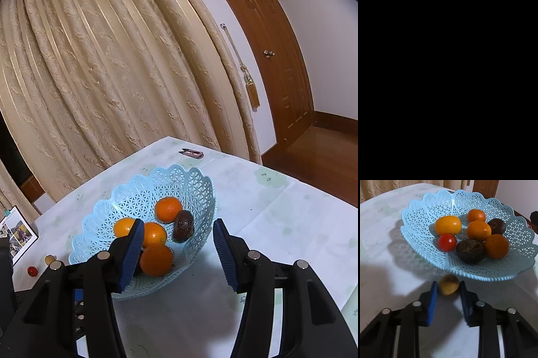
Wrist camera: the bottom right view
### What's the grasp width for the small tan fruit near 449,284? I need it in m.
0.025

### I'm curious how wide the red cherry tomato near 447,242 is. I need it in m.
0.028

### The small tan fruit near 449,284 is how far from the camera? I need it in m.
0.113

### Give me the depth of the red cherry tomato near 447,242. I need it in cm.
14.8

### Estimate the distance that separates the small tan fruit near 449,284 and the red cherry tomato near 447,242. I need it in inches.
2.5

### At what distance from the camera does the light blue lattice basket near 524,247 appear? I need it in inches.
5.3

